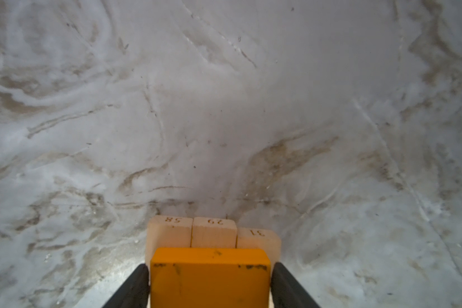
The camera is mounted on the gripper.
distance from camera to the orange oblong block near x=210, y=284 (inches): 3.5
